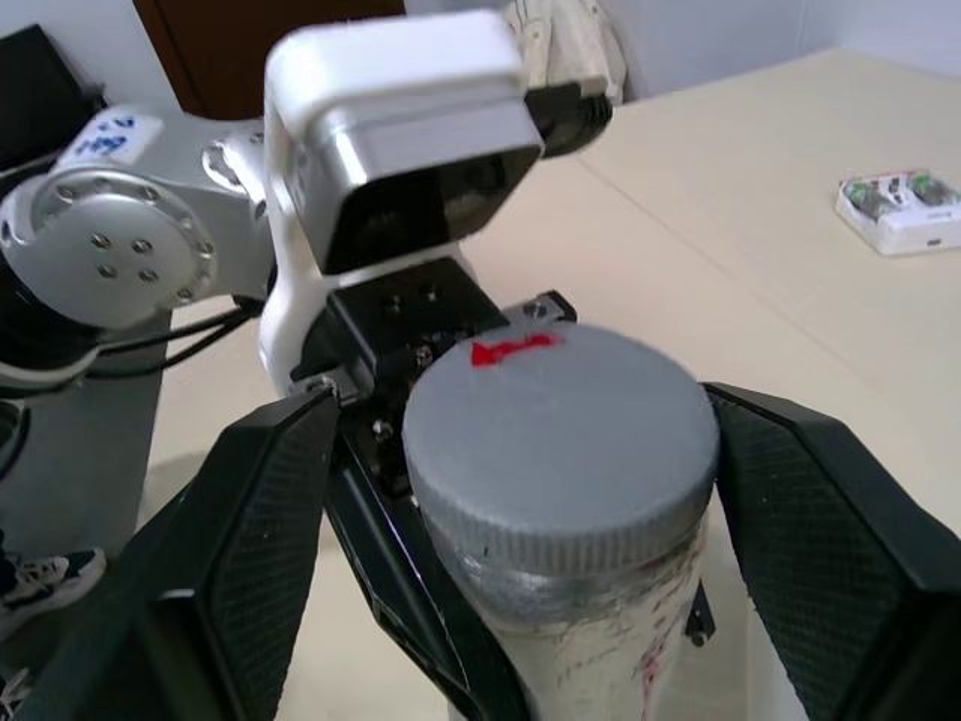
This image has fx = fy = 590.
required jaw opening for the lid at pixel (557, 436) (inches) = 1.7
